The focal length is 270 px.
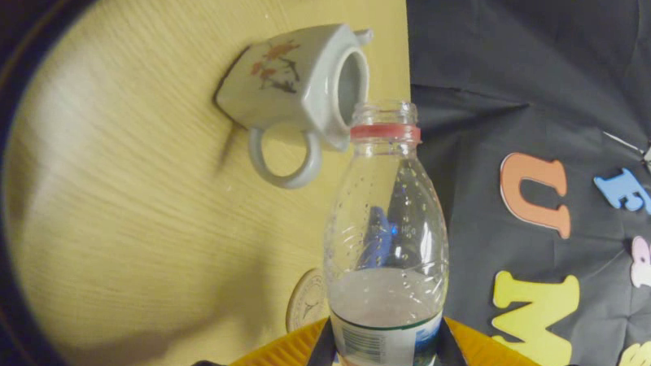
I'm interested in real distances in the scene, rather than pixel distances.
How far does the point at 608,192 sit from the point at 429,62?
37.94 inches

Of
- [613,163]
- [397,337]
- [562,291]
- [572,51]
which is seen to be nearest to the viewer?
[397,337]

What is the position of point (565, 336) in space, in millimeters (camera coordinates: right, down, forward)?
(629, 482, 361)

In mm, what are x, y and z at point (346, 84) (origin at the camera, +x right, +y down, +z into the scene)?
(8, -60, 131)

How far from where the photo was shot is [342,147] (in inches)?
4.76

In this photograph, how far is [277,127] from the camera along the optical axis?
4.59 inches

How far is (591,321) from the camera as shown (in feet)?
1.148

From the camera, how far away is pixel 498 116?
2.782 feet

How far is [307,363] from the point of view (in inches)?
3.21

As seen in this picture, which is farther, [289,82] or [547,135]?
[547,135]

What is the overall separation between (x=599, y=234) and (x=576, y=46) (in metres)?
0.856

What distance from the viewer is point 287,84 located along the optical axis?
9.3 centimetres

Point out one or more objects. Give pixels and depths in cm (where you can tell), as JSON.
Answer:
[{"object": "pale grey ceramic teapot", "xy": [295, 92], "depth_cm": 9.1}, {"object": "clear plastic water bottle", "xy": [386, 259]}]

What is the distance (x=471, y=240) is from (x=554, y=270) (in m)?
0.296

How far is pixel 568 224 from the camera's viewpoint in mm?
555

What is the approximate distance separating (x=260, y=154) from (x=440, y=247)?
0.092 metres

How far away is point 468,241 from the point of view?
60.3 cm

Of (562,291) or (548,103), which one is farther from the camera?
(548,103)
